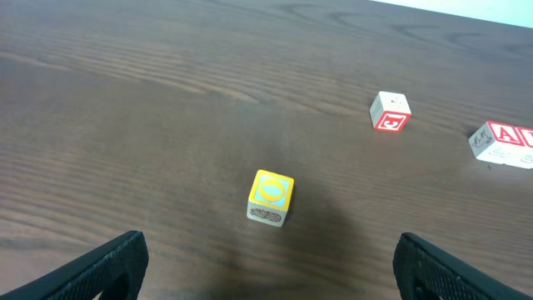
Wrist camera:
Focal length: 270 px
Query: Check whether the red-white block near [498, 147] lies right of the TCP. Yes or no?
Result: yes
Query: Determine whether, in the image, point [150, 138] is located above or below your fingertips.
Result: above
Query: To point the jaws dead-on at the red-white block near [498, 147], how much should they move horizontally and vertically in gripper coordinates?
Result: 9.3 in to the right, 1.8 in down
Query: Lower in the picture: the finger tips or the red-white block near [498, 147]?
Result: the finger tips
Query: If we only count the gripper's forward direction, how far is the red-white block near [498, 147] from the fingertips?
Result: around 7.0 in
